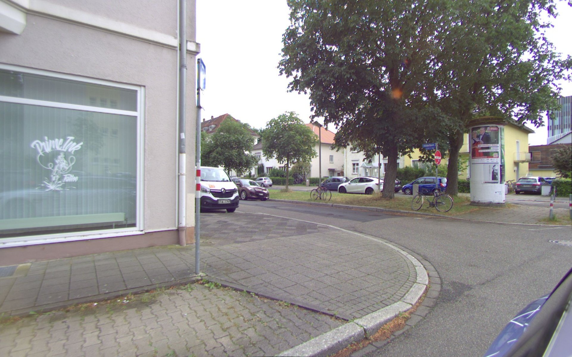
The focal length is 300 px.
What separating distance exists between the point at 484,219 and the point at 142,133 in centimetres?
1135

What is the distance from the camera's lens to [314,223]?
9026mm

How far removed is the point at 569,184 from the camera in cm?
2206

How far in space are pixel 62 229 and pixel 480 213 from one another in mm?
13489

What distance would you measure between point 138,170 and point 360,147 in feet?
53.2

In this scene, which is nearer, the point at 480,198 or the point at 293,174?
the point at 480,198

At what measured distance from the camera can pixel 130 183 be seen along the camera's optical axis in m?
5.75

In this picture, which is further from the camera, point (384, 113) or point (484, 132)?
point (384, 113)

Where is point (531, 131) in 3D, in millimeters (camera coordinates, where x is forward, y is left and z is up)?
(35237, -29645, 5047)

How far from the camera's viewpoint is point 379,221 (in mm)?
9678

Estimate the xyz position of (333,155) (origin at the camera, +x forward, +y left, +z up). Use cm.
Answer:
(5241, -907, 338)

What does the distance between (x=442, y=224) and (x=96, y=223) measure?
9.28 m

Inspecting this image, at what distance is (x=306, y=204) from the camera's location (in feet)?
53.1

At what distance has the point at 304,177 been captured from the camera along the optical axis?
5018cm

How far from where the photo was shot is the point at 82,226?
535 centimetres

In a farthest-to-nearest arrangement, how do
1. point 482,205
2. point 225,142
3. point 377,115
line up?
1. point 225,142
2. point 377,115
3. point 482,205

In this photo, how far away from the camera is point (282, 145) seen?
23.9 m

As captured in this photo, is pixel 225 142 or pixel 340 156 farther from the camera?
pixel 340 156

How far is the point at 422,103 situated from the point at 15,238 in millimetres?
18773

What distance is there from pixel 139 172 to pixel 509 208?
583 inches

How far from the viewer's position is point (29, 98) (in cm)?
472

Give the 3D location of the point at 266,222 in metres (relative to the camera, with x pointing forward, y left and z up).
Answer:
(9.21, 0.49, -1.41)

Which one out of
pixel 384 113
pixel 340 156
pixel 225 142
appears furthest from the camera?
pixel 340 156
